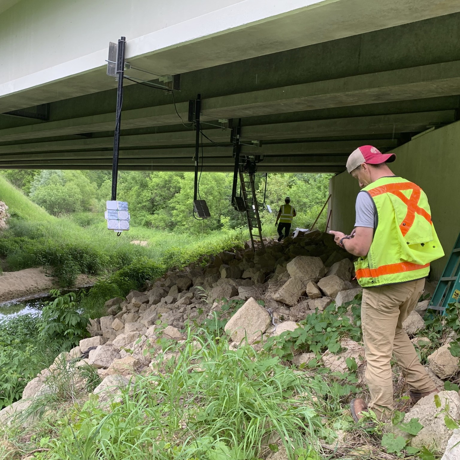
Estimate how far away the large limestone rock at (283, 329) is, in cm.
483.2
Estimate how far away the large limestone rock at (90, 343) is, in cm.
649.6
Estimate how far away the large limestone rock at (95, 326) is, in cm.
777.7
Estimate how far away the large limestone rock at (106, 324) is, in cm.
775.4
